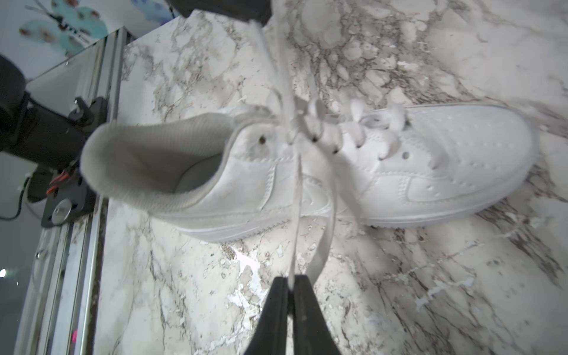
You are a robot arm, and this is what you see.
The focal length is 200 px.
Is the gripper currently to the right of the shoe seen at (399, 172), so that it must move left? Return a boolean.

False

Let me know the depth of the shoe seen at (399, 172). A rough figure will do.

Roughly 11 cm.

